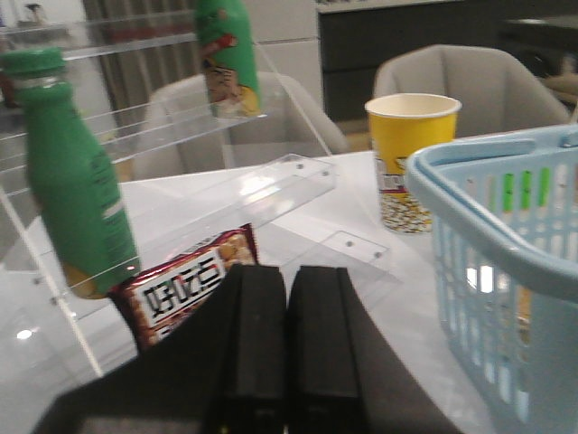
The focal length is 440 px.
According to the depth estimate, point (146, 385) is 0.066 meters from the camera.
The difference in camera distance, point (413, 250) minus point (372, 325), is 0.510 meters.
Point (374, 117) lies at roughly 0.587 meters from the camera.
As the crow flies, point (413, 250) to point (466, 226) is 0.318 meters.
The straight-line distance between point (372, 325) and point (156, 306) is 0.306 meters.
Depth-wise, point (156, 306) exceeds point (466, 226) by 0.071 meters.
